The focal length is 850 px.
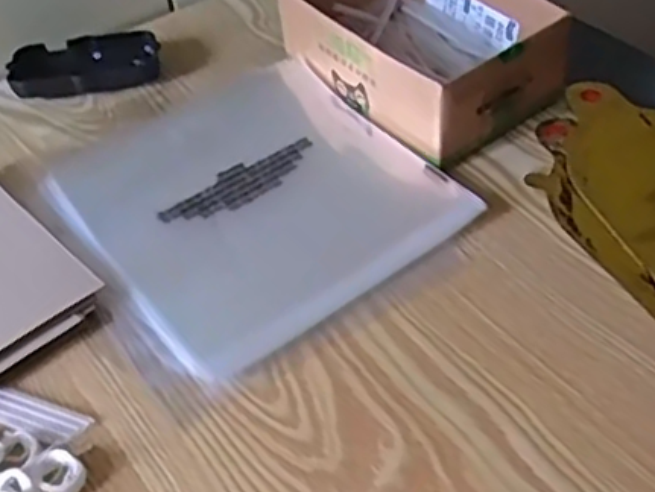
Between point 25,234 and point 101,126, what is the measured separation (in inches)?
5.21

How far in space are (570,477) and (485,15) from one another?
1.182 ft

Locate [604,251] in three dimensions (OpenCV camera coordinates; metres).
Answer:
(0.170, 0.003, 0.513)

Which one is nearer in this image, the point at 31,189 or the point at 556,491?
the point at 556,491

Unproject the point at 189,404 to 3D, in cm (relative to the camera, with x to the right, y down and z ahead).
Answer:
(-7.3, 8.5, 46.2)

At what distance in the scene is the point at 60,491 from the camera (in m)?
0.423

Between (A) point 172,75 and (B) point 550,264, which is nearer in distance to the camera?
(B) point 550,264

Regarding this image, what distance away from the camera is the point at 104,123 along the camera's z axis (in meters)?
0.649

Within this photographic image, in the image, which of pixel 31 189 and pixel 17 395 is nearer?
pixel 17 395

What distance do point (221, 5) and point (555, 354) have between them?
457mm

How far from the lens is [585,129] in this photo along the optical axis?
1.928 ft

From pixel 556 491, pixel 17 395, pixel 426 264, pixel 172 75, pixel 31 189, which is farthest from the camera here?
pixel 172 75

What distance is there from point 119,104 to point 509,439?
0.399 meters

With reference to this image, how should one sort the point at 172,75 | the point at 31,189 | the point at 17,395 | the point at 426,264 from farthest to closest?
the point at 172,75 → the point at 31,189 → the point at 426,264 → the point at 17,395

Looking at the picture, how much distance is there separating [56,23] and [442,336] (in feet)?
1.549

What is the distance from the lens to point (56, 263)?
20.66 inches

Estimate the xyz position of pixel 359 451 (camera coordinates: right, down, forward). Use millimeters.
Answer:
(17, 104, 433)

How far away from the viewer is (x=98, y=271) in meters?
0.526

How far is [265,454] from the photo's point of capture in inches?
17.16

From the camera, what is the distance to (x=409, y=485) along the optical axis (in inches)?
16.46

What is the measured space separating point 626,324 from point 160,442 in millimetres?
263

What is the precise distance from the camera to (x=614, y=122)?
1.934 feet

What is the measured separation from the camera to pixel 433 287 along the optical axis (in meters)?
0.504
